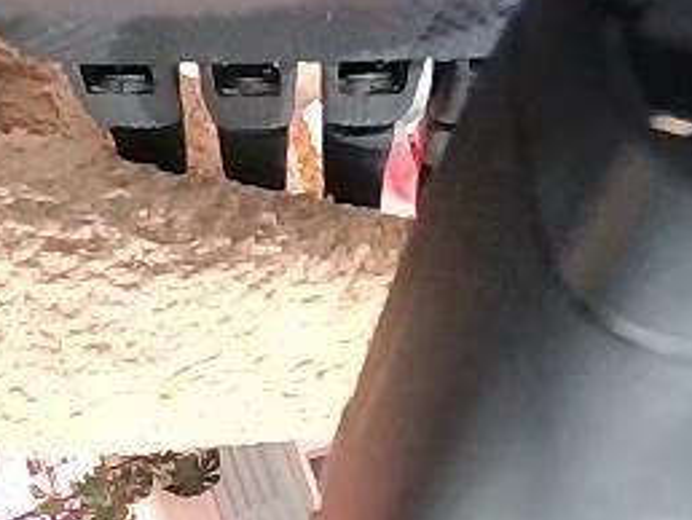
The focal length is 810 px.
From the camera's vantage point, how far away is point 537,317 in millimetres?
63

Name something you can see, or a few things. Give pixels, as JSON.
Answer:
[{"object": "cloth", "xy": [30, 301]}]

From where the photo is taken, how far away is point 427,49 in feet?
0.287

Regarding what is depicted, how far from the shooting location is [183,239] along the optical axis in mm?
110

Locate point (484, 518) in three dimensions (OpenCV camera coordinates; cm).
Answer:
(1.2, 2.2, 7.1)

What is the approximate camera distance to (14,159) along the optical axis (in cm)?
10.5

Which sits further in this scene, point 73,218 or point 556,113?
point 73,218

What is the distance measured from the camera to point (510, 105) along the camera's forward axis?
2.53 inches

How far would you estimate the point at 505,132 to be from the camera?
0.211 ft

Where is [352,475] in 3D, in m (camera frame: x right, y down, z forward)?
(0.000, 0.022, 0.082)

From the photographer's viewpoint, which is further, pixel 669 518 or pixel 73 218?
pixel 73 218

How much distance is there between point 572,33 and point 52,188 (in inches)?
2.82

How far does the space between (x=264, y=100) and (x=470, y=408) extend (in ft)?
0.183

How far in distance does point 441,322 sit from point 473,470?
0.50 inches

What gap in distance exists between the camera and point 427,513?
0.073 metres

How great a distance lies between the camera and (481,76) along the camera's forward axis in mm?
70
